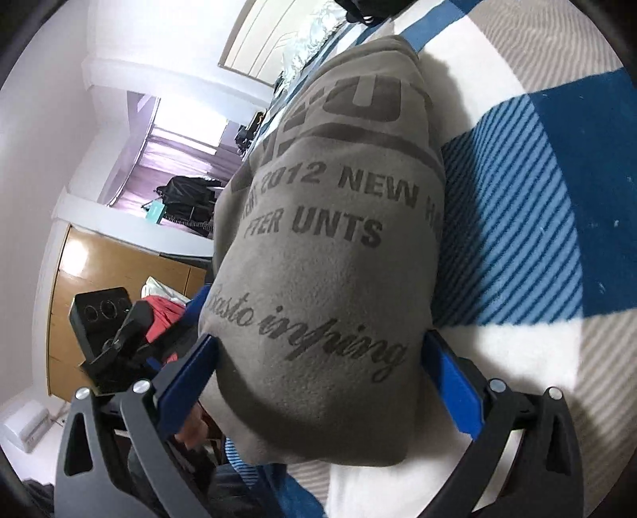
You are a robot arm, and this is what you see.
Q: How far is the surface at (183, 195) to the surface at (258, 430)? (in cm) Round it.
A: Approx. 268 cm.
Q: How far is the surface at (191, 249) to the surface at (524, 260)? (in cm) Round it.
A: Approx. 254 cm.
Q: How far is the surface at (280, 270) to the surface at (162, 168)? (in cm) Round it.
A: Approx. 425 cm.
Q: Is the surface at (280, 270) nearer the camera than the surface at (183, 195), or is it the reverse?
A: The surface at (280, 270).
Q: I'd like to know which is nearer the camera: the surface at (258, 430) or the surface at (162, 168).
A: The surface at (258, 430).
